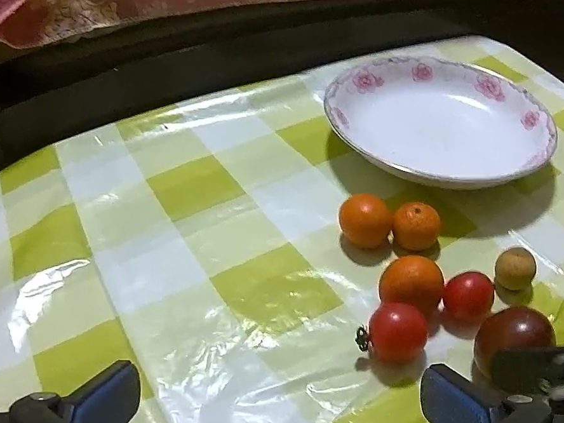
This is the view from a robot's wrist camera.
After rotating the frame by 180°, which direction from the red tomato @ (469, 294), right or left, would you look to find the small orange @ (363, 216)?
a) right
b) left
a)
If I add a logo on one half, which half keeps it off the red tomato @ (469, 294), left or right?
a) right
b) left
b)
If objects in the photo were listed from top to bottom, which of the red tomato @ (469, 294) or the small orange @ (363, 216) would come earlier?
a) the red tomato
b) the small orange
b)
